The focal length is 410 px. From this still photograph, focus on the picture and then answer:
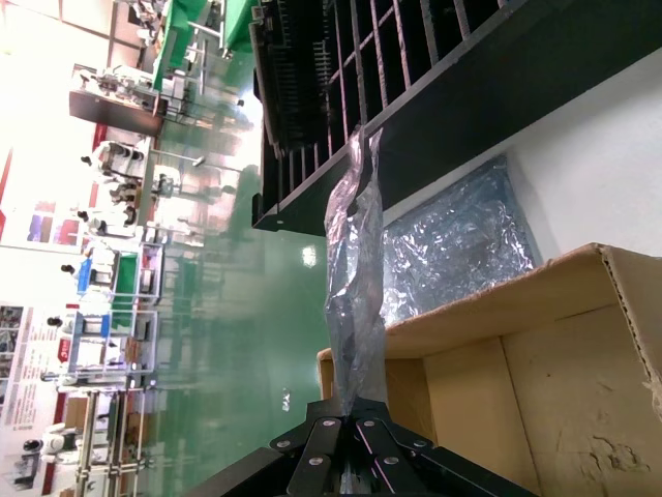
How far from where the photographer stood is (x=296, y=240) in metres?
2.808

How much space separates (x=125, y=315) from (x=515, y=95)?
669.9 cm

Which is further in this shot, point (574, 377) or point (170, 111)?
point (170, 111)

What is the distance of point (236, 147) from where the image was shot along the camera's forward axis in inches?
166.28

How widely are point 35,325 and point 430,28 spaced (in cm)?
749.1

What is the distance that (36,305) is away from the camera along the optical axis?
6224 millimetres

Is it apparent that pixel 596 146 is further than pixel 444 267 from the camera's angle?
No

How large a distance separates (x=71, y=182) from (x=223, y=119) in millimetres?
3723

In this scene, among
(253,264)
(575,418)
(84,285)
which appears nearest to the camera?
(575,418)

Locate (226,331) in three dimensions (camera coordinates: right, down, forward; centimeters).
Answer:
(-94.6, 78.8, 375.2)

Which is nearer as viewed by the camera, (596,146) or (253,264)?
(596,146)

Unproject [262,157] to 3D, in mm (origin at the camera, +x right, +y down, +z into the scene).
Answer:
(-115, -155, 709)

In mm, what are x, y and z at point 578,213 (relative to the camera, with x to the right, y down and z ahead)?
(240, -31, 386)

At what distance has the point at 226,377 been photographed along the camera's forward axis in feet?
11.826

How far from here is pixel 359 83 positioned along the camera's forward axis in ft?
1.709

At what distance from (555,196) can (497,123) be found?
0.329 feet

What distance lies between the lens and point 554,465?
1.223 feet

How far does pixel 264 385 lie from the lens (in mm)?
2924

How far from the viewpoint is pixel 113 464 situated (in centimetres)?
543.7

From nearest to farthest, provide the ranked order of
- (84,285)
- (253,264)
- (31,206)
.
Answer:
(253,264)
(84,285)
(31,206)

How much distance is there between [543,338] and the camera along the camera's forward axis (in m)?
0.398

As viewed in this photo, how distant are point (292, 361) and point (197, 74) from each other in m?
5.261

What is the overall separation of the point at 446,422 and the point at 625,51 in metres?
0.420
